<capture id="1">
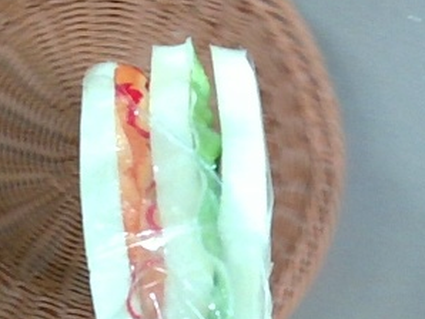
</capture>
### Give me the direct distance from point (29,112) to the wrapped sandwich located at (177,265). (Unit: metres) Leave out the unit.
0.274

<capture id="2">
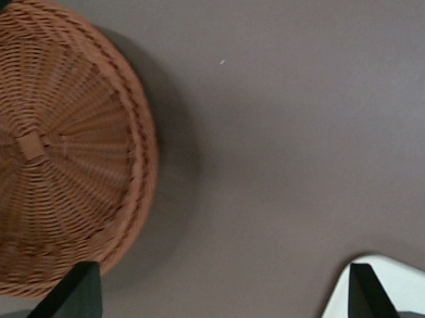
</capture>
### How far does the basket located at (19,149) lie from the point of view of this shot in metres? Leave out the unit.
0.465

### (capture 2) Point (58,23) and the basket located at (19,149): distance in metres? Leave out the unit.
0.150

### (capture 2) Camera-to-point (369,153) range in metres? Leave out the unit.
0.398

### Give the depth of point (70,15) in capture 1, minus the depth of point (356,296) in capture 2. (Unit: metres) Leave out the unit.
0.227

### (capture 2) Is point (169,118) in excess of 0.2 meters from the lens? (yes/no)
Yes.

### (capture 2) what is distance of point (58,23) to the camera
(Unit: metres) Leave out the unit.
0.389

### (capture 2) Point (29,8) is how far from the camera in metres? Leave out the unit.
0.390

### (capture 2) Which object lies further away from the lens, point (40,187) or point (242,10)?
point (40,187)

